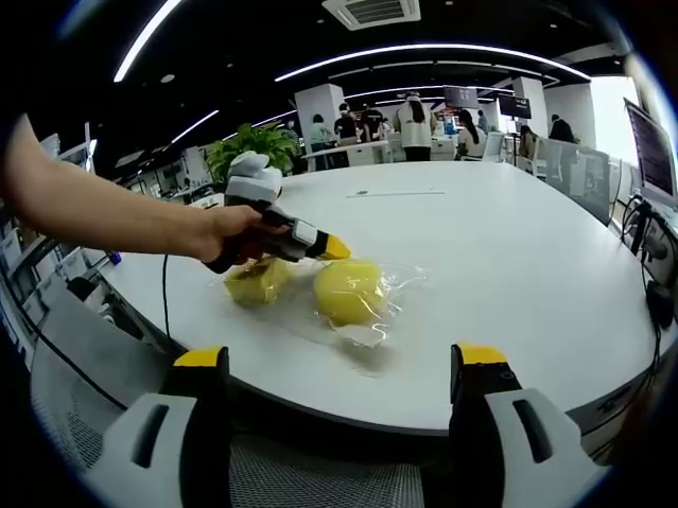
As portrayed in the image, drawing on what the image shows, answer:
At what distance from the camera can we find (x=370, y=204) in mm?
559

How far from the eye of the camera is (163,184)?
177.03 inches

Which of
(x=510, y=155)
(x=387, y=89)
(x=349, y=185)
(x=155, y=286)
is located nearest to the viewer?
(x=155, y=286)

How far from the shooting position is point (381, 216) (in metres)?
0.471

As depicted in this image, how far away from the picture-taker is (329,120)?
4979mm

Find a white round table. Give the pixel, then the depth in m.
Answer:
(508, 244), 0.287 m

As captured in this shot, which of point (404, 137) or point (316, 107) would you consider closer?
point (404, 137)

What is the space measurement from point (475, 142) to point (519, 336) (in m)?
2.746

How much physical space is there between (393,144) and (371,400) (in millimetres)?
3373

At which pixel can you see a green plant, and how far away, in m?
[259,143], 0.735 m

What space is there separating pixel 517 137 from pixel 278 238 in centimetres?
371.2

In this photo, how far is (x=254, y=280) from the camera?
272mm

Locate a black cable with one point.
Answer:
[166, 309]

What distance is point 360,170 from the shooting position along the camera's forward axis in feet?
3.408

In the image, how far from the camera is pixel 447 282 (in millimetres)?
254

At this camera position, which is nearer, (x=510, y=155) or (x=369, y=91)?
(x=510, y=155)

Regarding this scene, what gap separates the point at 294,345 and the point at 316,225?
1.063 ft

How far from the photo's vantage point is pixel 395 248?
1.144 ft

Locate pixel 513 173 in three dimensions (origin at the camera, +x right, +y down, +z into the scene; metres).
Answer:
(0.708, -0.325, 0.661)

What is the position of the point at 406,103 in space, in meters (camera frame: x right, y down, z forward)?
(0.825, -1.830, 2.177)
